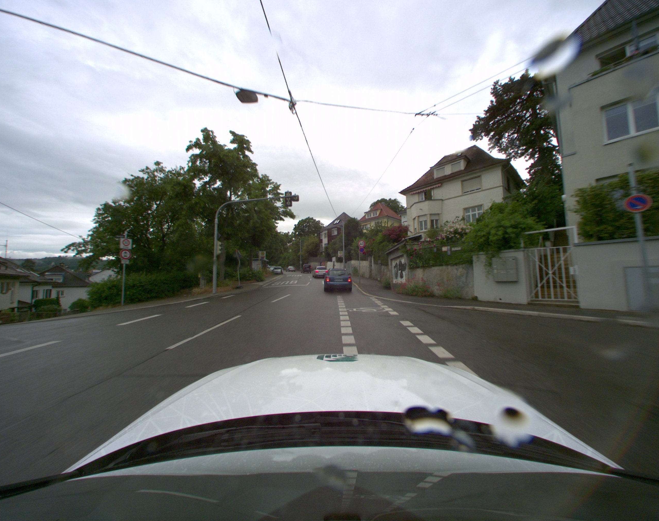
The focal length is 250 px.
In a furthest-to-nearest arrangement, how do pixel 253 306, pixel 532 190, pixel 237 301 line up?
1. pixel 532 190
2. pixel 237 301
3. pixel 253 306

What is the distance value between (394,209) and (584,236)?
6167 centimetres

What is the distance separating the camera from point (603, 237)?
742 centimetres

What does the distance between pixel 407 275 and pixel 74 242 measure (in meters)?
21.0

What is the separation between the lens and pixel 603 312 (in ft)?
21.5

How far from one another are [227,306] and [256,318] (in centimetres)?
355

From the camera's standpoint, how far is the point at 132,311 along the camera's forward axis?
1041 cm

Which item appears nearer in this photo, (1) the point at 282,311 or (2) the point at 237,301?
(1) the point at 282,311

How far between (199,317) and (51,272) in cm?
6162

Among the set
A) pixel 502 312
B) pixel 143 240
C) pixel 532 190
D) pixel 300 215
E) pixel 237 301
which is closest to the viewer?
pixel 502 312

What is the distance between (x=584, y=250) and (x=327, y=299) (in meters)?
9.12

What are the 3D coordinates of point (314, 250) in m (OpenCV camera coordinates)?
(-4.01, -2.66, 68.83)

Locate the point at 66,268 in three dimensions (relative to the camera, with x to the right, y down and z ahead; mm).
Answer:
(-55237, 1741, 53305)

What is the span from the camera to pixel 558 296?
843cm

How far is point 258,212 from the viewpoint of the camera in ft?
85.1

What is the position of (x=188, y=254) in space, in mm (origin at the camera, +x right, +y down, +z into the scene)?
(-11531, -454, 20554)

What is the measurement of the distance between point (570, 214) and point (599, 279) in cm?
384

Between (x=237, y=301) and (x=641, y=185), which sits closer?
(x=641, y=185)

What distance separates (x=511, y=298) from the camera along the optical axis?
29.5 ft

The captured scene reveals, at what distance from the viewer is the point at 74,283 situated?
47.6 m

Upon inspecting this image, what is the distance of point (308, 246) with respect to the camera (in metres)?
68.3

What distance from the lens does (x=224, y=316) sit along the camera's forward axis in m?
7.63
